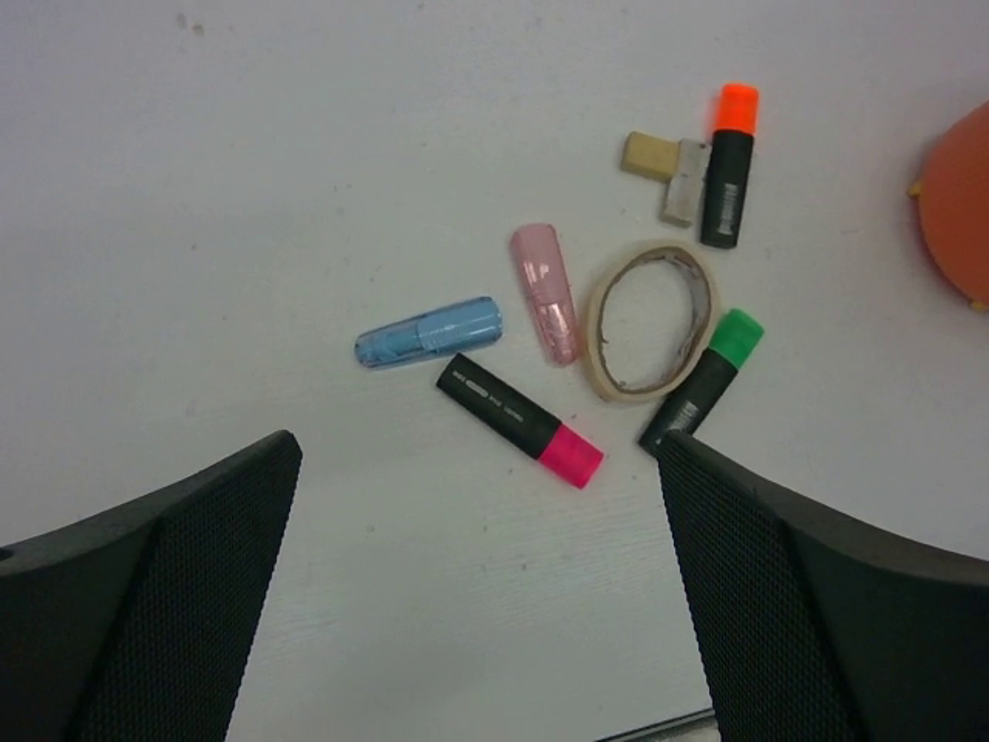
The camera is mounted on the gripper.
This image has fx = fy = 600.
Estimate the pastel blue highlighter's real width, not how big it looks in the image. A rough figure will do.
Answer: Roughly 25 mm
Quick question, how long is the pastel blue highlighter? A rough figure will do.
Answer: Roughly 86 mm
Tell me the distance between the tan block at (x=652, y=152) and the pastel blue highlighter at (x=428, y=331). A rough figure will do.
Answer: Roughly 180 mm
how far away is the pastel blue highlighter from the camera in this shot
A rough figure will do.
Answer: Roughly 342 mm
